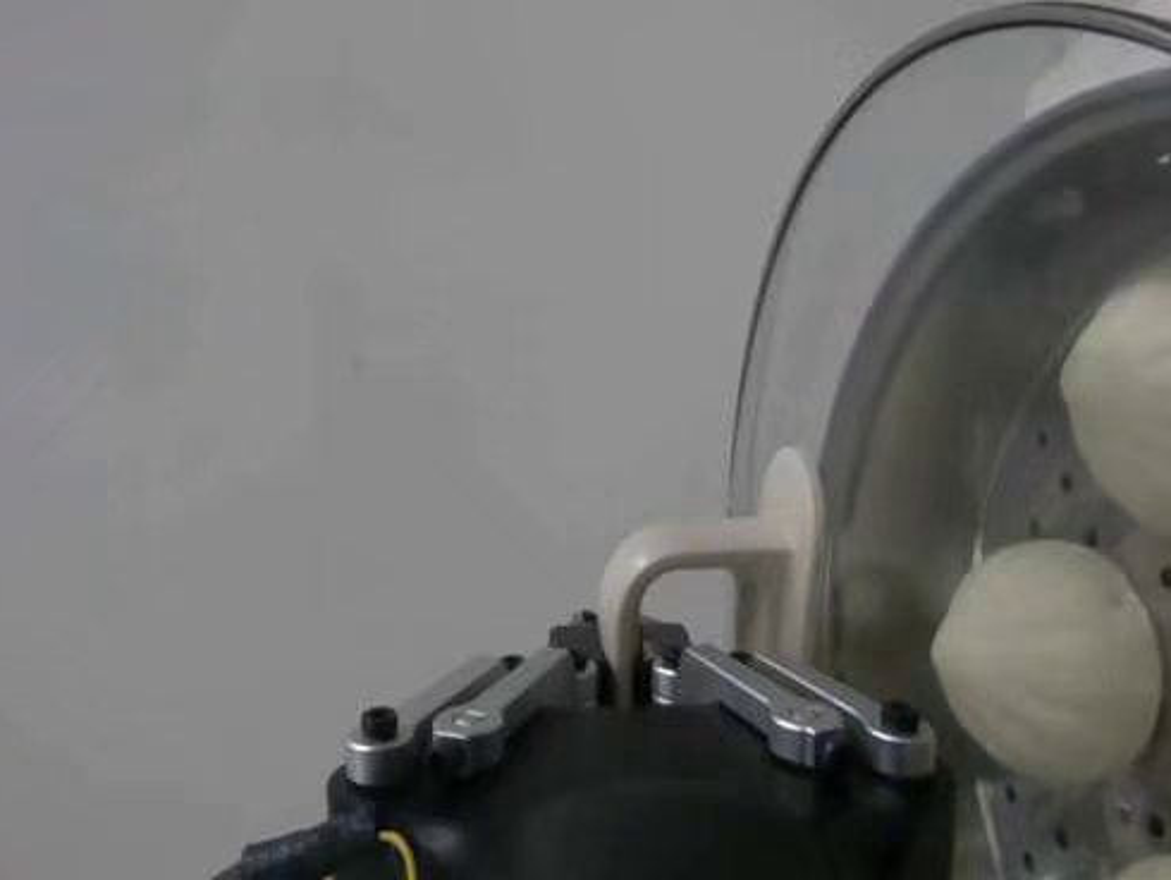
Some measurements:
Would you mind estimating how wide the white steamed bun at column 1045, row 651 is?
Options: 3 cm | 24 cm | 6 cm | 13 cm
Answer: 6 cm
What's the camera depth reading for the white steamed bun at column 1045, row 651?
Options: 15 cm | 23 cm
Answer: 23 cm
